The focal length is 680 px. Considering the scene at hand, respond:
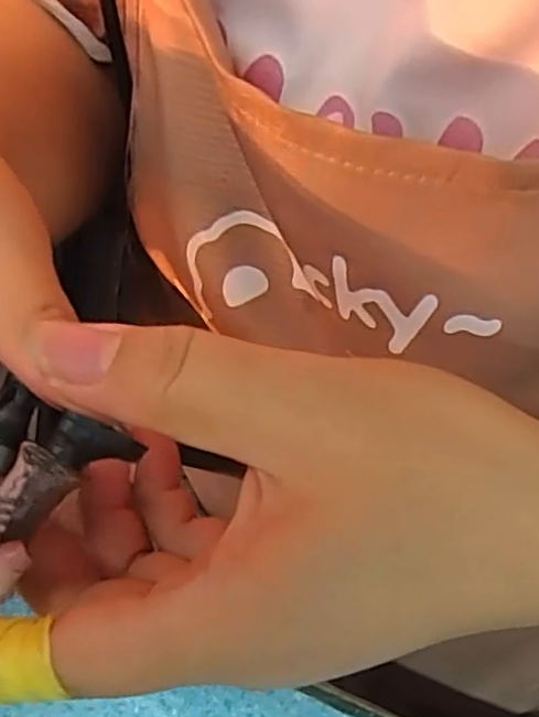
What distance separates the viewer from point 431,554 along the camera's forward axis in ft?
0.385

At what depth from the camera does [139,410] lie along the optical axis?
12.8cm

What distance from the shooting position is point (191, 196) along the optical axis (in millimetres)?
250

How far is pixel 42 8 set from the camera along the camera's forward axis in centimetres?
31.9

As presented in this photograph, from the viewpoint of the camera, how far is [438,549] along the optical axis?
11.7 centimetres

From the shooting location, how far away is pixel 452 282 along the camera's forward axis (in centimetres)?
18.0

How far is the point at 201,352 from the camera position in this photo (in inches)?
5.14

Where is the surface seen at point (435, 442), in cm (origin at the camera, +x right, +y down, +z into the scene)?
(3.0, 1.6, 12.2)

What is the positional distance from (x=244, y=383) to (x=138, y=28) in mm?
170

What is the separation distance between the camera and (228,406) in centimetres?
12.6

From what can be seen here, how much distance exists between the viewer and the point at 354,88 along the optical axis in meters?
0.217

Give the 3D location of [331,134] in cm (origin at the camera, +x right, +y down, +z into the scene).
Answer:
(1.4, -4.5, 16.7)

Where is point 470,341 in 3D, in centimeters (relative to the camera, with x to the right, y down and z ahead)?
(5.4, -0.2, 18.7)
